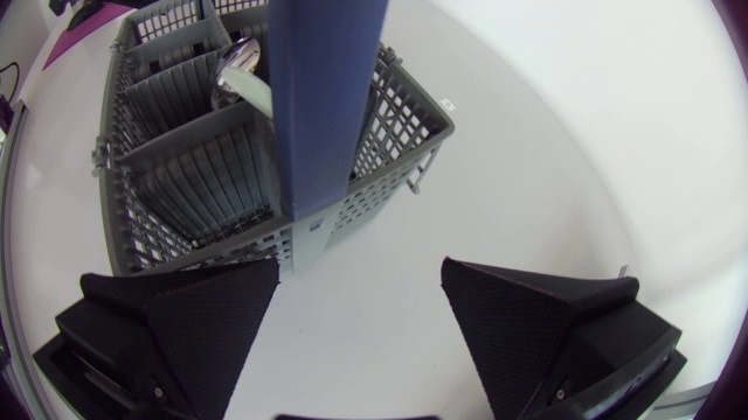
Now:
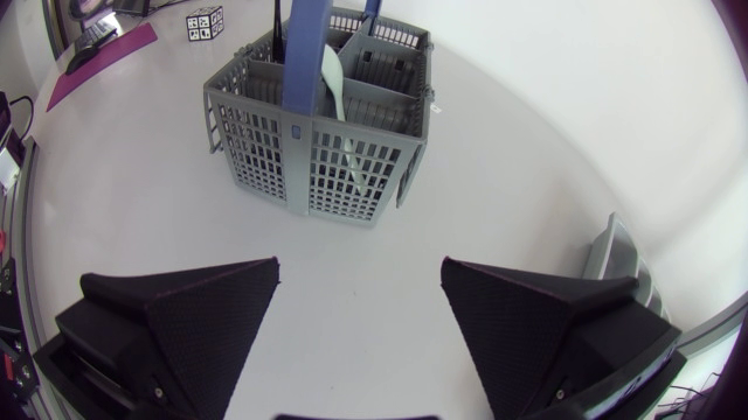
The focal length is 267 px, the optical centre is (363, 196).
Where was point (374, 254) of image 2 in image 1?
[332, 290]
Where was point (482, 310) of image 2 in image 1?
on the gripper
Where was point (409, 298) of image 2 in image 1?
[364, 347]
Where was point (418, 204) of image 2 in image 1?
[402, 231]
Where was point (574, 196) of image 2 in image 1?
[588, 235]
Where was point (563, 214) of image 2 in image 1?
[573, 256]
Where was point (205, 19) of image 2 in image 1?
out of view
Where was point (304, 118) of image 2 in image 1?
moved
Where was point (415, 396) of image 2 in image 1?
out of view
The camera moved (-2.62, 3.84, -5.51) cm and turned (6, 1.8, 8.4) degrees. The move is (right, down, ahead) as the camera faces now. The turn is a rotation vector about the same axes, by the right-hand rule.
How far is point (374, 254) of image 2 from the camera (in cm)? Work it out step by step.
Same point in image 1: (332, 290)
Lens distortion: small
Without the rotation = (332, 290) rotated by (-6, -1.8, -8.4) degrees = (339, 327)
Shift in y = 327 - 254 = 73 px
Pixels from centre = 327 - 196 = 131 px
Depth = (focal length × move down - pixels from centre × move ahead) / shift = (267 × 3.84 - 131 × (-5.51)) / 73 = (1025.28 - (-721.81)) / 73 = 1747.09 / 73 = 23.9 cm
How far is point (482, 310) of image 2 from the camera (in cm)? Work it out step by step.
Same point in image 1: it moves with the camera, so can't triangulate
Estimated depth ≈ 7.9 cm
